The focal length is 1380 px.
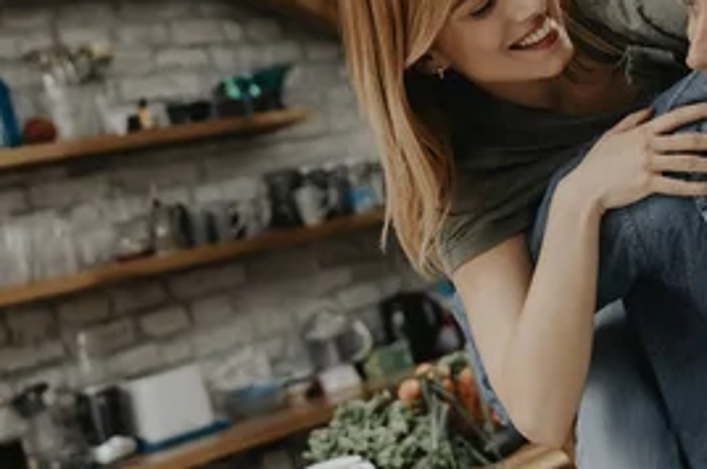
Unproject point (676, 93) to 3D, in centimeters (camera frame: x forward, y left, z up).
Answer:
(164, -39, 17)

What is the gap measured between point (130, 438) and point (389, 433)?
2409mm

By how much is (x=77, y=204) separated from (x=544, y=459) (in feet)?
9.99

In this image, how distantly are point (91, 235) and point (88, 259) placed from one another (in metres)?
0.17

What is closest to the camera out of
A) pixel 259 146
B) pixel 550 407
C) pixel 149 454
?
pixel 550 407

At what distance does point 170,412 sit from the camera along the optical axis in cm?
494

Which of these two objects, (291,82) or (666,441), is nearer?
(666,441)

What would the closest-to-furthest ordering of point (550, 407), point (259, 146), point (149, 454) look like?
point (550, 407)
point (149, 454)
point (259, 146)

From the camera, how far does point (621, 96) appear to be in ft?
6.11

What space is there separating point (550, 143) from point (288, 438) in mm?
3698

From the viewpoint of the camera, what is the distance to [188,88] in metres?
5.71

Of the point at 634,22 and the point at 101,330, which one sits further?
the point at 101,330

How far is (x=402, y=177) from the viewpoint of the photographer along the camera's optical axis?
1662 mm

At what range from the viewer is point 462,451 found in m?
2.70

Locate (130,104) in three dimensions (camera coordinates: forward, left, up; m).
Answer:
(5.51, 0.88, 0.52)

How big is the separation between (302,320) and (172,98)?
3.57 feet

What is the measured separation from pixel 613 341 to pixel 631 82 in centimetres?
35

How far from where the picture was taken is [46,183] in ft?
17.2

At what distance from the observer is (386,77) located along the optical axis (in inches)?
66.2

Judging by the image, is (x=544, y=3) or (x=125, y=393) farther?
(x=125, y=393)

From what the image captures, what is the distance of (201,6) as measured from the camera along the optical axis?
5.79m

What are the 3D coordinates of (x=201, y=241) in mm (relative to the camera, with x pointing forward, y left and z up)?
(5343, 581, -24)

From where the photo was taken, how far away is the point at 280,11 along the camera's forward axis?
19.4 feet
